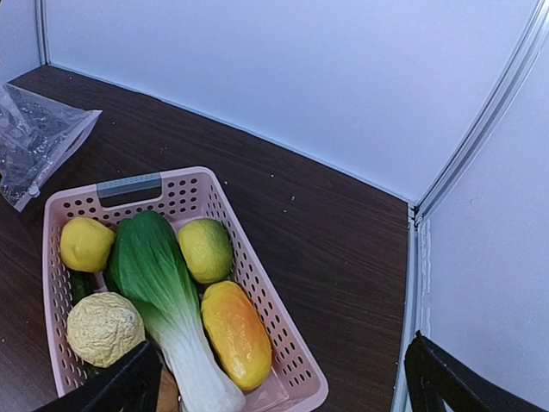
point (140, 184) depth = 317 millimetres
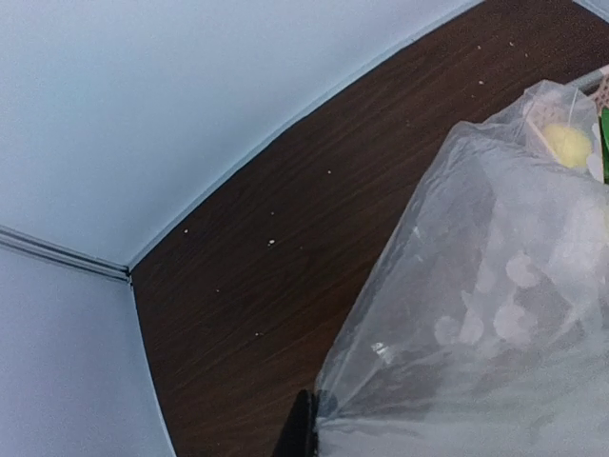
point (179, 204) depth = 615 millimetres
